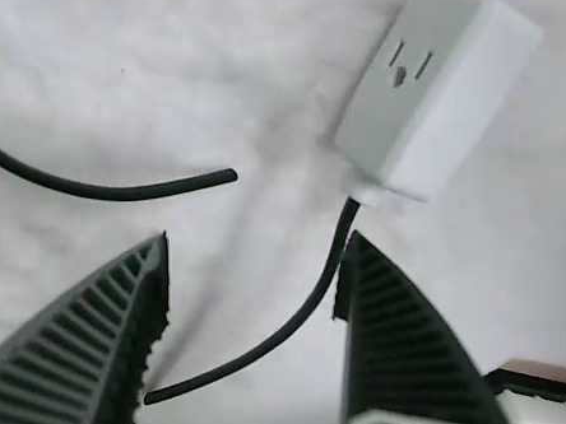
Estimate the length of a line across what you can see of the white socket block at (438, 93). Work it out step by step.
Real span ≈ 3.4 cm
Edge pixels: (373, 56), (488, 122)
Span in pixels = √((488 − 373)² + (122 − 56)²) = 133 px
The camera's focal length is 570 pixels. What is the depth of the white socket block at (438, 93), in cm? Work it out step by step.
Distance from the camera = focal length × real span ÷ span in pixels = 570 × 3.4 ÷ 133 = 14.6 cm
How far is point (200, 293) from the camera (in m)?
0.200
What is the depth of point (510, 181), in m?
0.185
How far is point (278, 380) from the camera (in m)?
0.225
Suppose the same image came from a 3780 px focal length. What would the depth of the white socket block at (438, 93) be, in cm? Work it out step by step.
Distance from the camera = focal length × real span ÷ span in pixels = 3780 × 3.4 ÷ 133 = 96.6 cm
